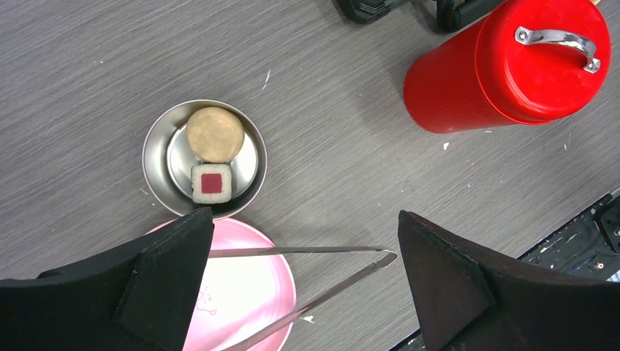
(1) How far from the camera would you say pixel [360, 109] is, in centimetres? Format: JSON
Solution: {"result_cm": 38.6}
(2) How far from the camera would you say pixel [346, 31] is, in centimetres? Format: JSON
Solution: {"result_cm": 37.8}
(3) How far from the camera would you say pixel [118, 164] is, in centimetres? Format: JSON
Solution: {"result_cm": 34.3}
